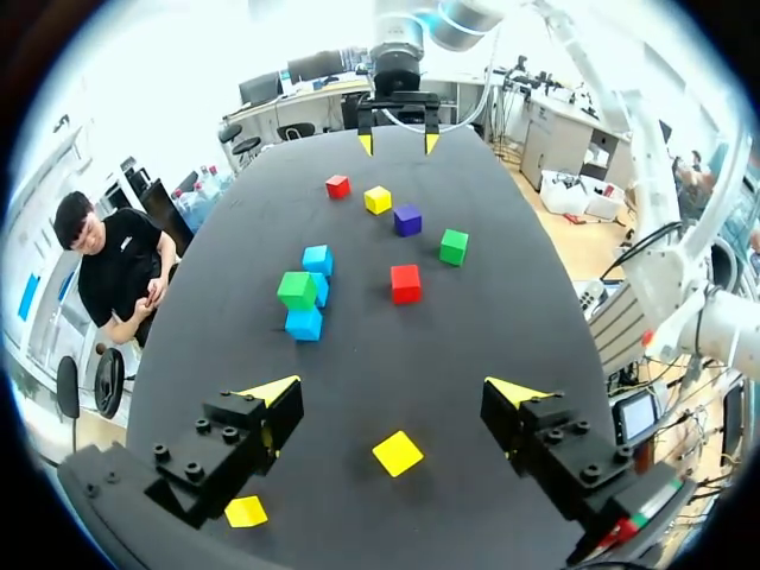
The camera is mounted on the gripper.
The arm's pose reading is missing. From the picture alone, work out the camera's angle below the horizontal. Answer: 53 degrees
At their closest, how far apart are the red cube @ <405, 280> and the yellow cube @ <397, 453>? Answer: 14.2 centimetres
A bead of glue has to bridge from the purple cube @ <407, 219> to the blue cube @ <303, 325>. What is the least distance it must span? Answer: 16.0 centimetres
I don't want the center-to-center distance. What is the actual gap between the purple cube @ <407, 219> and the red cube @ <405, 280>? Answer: 7.8 centimetres
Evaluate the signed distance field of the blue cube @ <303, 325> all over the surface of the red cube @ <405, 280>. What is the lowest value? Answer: 8.2 centimetres
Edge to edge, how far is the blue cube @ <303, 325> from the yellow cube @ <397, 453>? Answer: 12.9 centimetres
